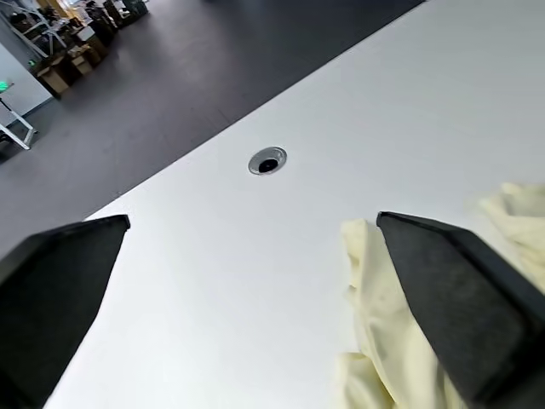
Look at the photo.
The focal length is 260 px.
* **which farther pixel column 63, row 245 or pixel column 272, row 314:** pixel column 272, row 314
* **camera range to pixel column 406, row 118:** 36.5 cm
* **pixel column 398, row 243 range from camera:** 8.4 cm
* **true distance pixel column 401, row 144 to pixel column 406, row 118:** 5.6 cm
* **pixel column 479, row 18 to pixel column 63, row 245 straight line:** 67.9 cm
